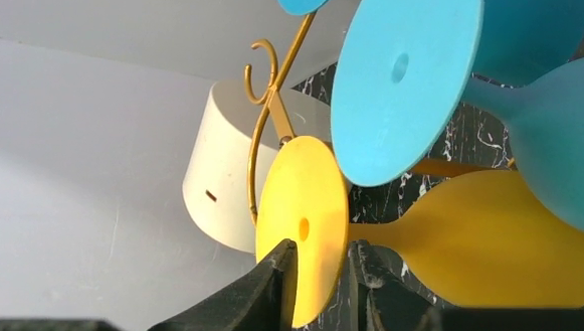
### Quick one: the point at 334,313 or the point at 305,315, which is farther out from the camera?
The point at 334,313.

### How far is the point at 418,176 located from the point at 305,315 (cm)?
About 47 centimeters.

### Is the point at 346,281 more in the foreground than the point at 117,180? Reply YES or NO.
YES.

### How far into the scene is the point at 405,44, counting from the camera (cm)?
About 12 centimeters.

### What's the distance to the point at 418,176 from the camera position (cm)?
About 59 centimeters.

### For this image, determine the depth of the point at 286,99. (Unit: cm)
About 69 centimeters.

